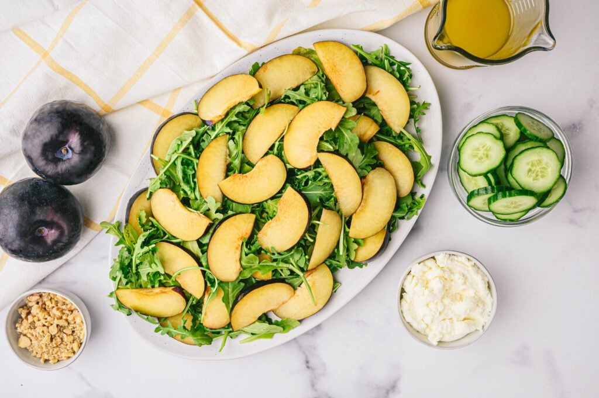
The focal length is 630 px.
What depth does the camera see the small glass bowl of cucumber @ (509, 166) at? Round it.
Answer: Approx. 48 cm.
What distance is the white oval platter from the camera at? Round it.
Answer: Approx. 52 cm.
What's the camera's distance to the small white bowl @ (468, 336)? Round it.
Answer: Approx. 52 cm.
